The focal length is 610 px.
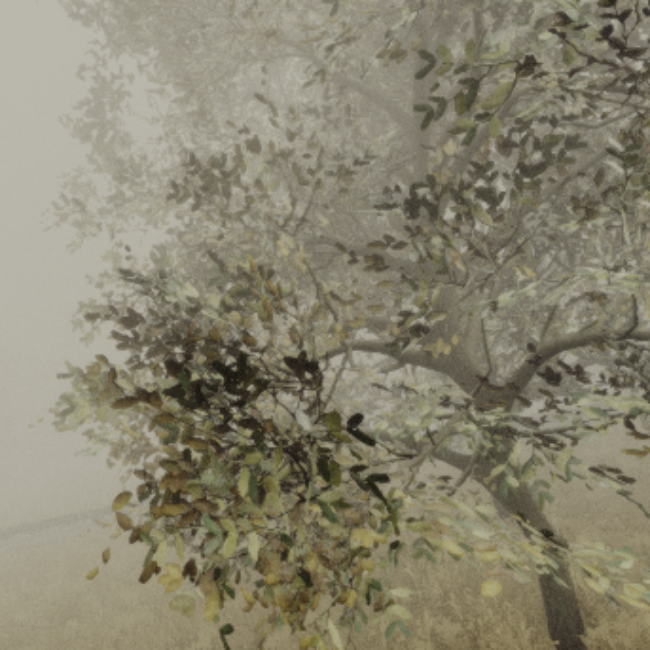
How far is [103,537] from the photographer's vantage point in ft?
73.7

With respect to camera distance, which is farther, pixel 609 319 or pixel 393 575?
pixel 393 575

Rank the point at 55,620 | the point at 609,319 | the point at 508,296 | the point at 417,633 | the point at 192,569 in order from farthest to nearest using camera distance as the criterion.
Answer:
the point at 55,620 > the point at 609,319 > the point at 417,633 > the point at 508,296 > the point at 192,569

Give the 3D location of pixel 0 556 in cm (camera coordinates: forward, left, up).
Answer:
(2127, 1144, -791)

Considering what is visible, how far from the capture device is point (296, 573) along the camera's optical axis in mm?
4293

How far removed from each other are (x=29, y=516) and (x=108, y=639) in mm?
25129

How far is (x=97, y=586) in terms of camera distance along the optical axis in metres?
14.5

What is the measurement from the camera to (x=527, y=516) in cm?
866

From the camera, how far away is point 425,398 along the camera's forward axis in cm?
1050

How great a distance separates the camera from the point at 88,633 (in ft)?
35.7

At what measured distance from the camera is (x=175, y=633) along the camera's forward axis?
10763 mm

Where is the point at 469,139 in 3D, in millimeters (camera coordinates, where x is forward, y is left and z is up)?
(4288, -982, 1333)

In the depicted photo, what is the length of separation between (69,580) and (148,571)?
49.3 feet

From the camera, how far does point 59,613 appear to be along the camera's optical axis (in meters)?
12.7

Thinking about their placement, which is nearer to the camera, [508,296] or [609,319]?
[508,296]

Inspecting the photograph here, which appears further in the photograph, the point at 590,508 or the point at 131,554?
the point at 131,554

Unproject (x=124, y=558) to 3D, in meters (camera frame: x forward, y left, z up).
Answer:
(18.35, 6.02, -6.63)

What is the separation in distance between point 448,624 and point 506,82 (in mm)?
7332

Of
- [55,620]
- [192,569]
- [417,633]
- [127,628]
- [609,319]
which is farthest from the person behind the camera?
[55,620]

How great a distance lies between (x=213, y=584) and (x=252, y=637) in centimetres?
710

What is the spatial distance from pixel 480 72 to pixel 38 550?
21.1 meters
